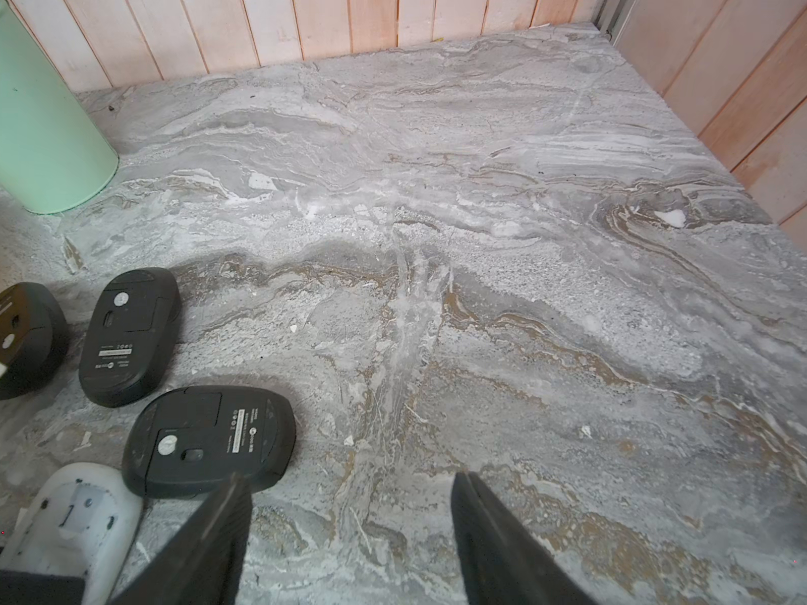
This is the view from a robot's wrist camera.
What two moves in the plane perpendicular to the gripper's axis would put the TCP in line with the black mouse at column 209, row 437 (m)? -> 0.084 m left, then 0.066 m down
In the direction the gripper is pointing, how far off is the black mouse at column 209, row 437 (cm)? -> 7.7 cm
